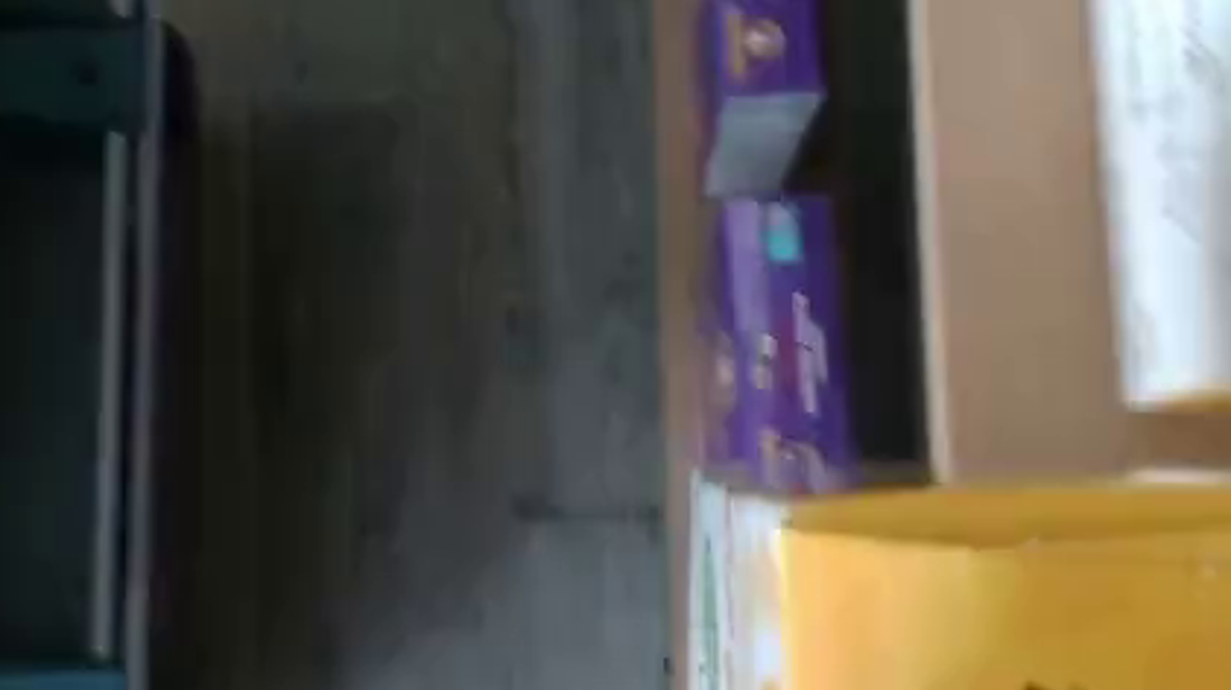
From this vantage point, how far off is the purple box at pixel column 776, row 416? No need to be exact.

731 mm.

